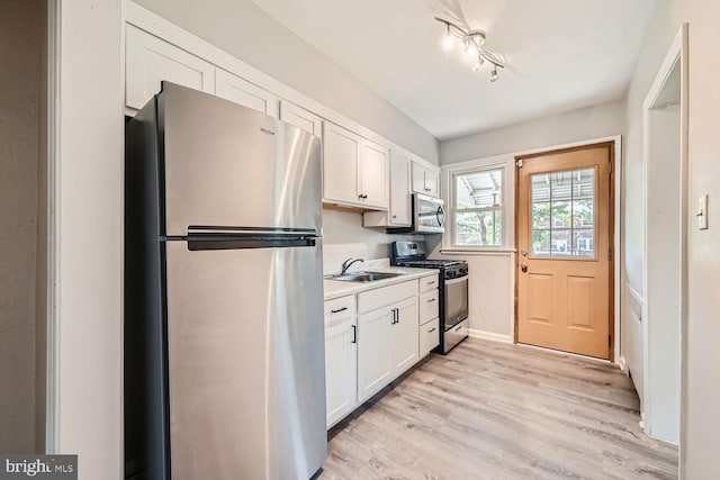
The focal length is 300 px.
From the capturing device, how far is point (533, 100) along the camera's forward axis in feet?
9.41

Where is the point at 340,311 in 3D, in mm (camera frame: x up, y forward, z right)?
(-433, 1809, -118)

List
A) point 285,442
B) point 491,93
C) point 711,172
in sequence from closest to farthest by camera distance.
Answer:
point 711,172 → point 285,442 → point 491,93

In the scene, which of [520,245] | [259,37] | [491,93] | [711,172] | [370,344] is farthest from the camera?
[520,245]

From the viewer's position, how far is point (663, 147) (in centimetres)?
176

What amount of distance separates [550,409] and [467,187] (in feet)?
8.19

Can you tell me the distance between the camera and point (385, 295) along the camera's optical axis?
87.8 inches

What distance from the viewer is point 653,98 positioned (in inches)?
66.9

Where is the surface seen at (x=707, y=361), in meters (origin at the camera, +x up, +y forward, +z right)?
(-0.41, 1.01, 1.17)

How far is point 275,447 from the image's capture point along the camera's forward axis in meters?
1.26

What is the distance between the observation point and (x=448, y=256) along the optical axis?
381 cm

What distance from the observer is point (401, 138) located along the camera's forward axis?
317 centimetres

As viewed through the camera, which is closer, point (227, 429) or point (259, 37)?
point (227, 429)

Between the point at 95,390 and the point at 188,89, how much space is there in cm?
109

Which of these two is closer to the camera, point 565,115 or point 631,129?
point 631,129

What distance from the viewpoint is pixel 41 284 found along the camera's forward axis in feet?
3.60

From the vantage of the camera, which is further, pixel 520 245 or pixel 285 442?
pixel 520 245

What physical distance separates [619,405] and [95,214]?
324 cm

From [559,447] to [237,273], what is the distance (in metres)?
2.00

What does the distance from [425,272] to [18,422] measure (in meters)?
2.59

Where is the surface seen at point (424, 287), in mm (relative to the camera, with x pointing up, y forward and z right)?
(-440, 2801, 603)

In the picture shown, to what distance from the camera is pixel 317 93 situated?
2160 millimetres

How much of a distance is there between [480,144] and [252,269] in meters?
3.36
